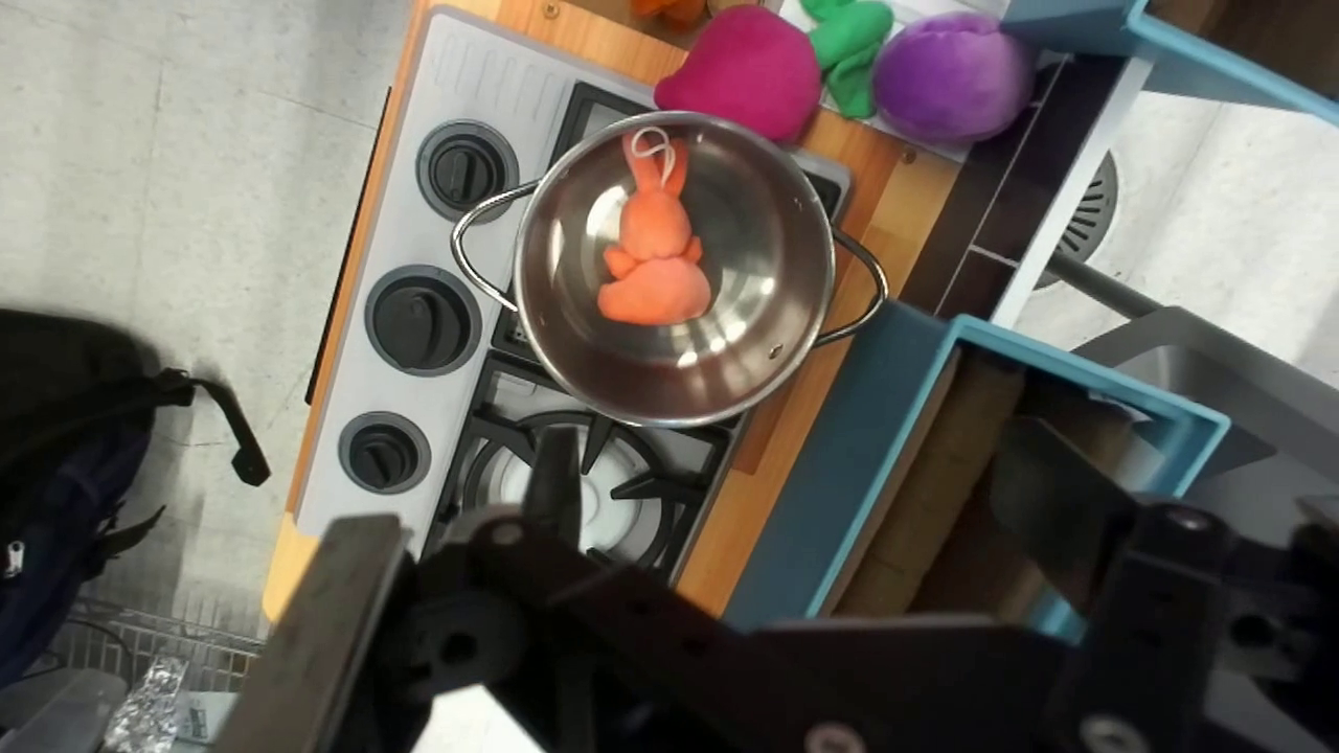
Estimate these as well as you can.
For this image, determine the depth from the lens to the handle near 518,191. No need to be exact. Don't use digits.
Twelve inches
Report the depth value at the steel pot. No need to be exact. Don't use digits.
Thirteen inches
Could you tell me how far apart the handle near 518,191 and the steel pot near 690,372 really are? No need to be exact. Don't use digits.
Four inches
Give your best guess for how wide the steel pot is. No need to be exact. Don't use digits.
Five inches
